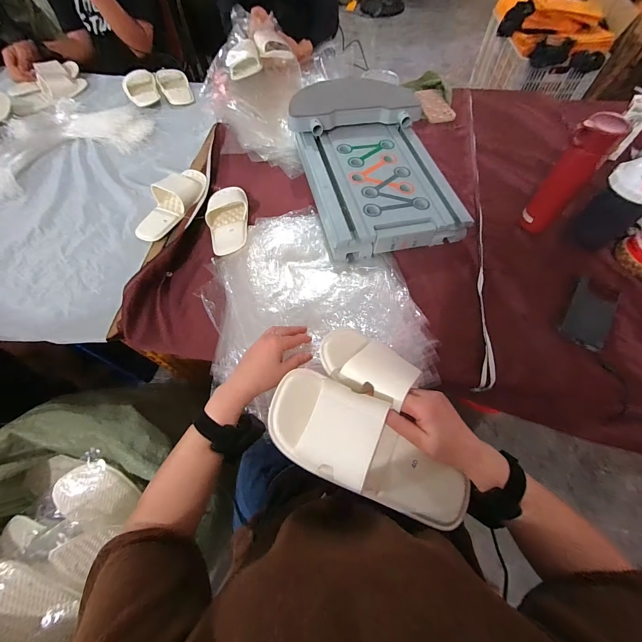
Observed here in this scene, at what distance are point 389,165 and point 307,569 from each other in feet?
2.545

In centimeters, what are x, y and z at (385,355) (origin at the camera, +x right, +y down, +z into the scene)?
(9.3, 5.0, 42.8)

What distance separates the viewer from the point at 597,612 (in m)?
0.273

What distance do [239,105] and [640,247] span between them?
102.3cm

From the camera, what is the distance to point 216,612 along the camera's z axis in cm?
25.6

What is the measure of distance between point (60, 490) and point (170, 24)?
1.974 meters

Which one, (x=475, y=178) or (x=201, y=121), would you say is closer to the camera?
(x=475, y=178)

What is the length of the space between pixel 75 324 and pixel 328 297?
21.44 inches

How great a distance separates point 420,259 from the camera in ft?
2.207

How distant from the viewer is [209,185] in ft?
2.598

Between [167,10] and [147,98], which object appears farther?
[167,10]

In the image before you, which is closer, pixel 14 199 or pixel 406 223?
pixel 406 223

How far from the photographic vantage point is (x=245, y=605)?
0.246 m

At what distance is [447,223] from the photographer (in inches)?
25.00

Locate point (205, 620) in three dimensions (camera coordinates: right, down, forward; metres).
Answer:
(-0.098, 0.255, 0.251)

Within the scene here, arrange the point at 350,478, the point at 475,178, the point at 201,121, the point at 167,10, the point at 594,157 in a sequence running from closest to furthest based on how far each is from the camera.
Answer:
the point at 350,478 < the point at 594,157 < the point at 475,178 < the point at 201,121 < the point at 167,10

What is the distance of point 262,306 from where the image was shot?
56.2cm

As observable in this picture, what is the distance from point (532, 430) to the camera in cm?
115.9

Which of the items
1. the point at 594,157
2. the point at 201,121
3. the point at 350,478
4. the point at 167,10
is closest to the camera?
the point at 350,478

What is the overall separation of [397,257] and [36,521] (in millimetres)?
889

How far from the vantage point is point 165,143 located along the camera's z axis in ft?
2.964

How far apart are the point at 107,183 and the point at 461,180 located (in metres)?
0.971

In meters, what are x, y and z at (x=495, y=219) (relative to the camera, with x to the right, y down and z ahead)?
(0.424, -0.246, 0.719)
